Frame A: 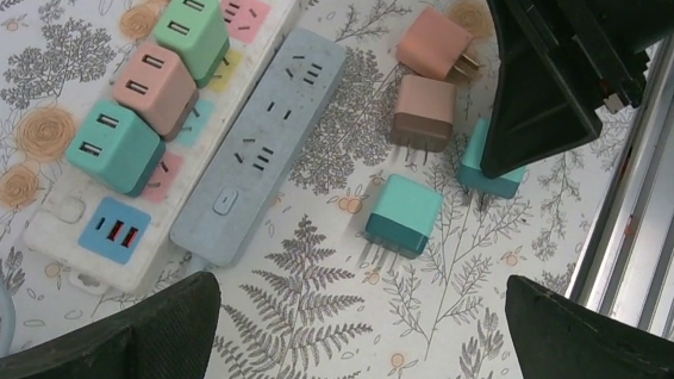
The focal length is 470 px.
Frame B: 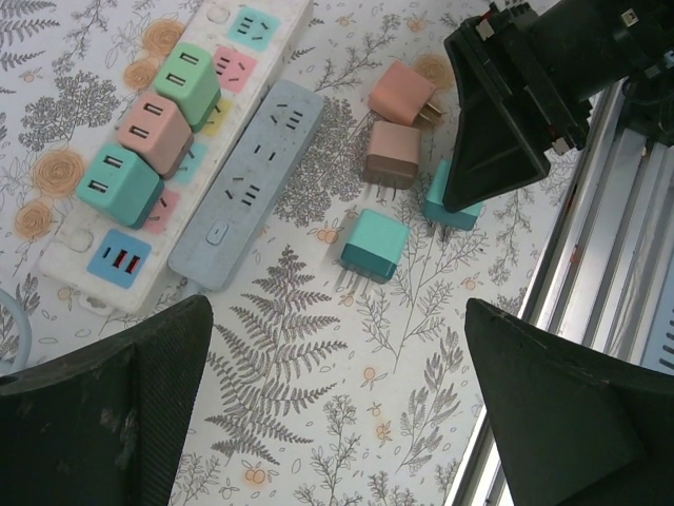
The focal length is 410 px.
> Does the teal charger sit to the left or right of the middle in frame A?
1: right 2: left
1
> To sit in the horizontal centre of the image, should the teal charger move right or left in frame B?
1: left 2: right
1
